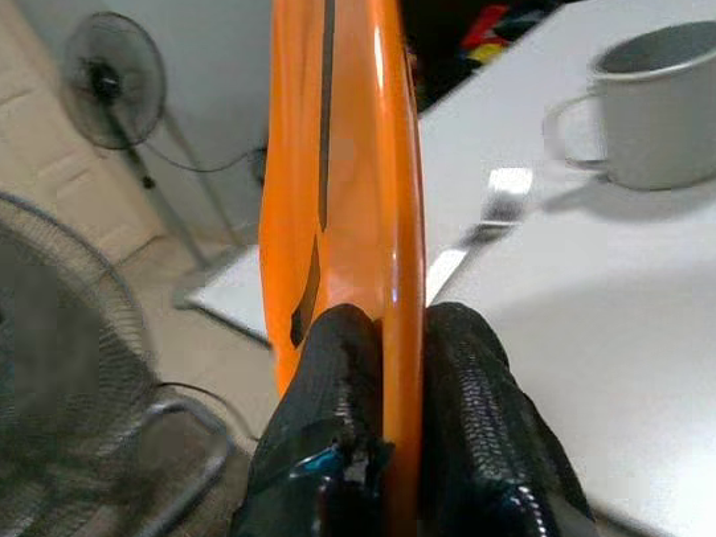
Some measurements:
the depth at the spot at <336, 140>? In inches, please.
Its depth is about 4.9 inches.
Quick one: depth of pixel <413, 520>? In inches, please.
Maybe 2.5 inches.
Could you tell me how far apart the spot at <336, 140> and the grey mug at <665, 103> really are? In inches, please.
Roughly 10.8 inches.
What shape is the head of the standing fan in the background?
The fan's head is round.
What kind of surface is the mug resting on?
A white tabletop.
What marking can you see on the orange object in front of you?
It has a dark stripe running along its length.
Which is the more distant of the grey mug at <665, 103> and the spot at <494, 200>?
The spot at <494, 200> is more distant.
